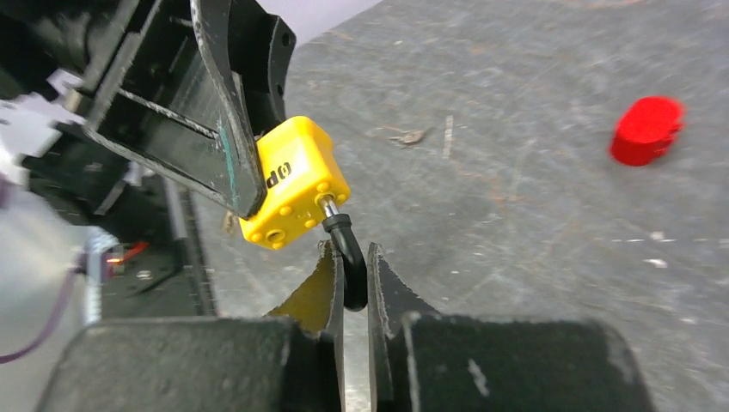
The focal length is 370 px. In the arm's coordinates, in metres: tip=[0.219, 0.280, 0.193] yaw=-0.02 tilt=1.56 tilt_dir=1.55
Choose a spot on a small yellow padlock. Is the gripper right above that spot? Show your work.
Small yellow padlock: at (302, 173)
Going straight down, the gripper lands at: (359, 249)
Gap right in the picture ≈ -0.013 m
Gap up in the picture ≈ 0.018 m
Picture right, in the arm's axes = (cos(yaw), sin(yaw)) = (cos(-0.02), sin(-0.02)) = (1.000, -0.020)
Picture up, in the arm's axes = (-sin(yaw), cos(yaw)) = (0.020, 1.000)
Move = gap right * picture right + gap up * picture up = -0.013 * (1.000, -0.020) + 0.018 * (0.020, 1.000) = (-0.013, 0.018) m
Goal = tip + move = (0.219, 0.280) + (-0.013, 0.018) = (0.206, 0.298) m
Length of the move = sqrt((-0.013)^2 + 0.018^2) = 0.022 m
Lined up (within 0.02 m)? 0.022 >= 0.02, so no
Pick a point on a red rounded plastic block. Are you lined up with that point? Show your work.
Red rounded plastic block: at (649, 124)
Going straight down, the gripper lands at: (359, 249)
Gap right in the picture ≈ 0.220 m
Gap up in the picture ≈ 0.179 m
Picture right, in the arm's axes = (cos(yaw), sin(yaw)) = (cos(-0.02), sin(-0.02)) = (1.000, -0.020)
Picture up, in the arm's axes = (-sin(yaw), cos(yaw)) = (0.020, 1.000)
Move = gap right * picture right + gap up * picture up = 0.220 * (1.000, -0.020) + 0.179 * (0.020, 1.000) = (0.224, 0.175) m
Goal = tip + move = (0.219, 0.280) + (0.224, 0.175) = (0.443, 0.455) m
Length of the move = sqrt(0.224^2 + 0.175^2) = 0.284 m
Lined up (within 0.02 m)? 0.284 >= 0.02, so no
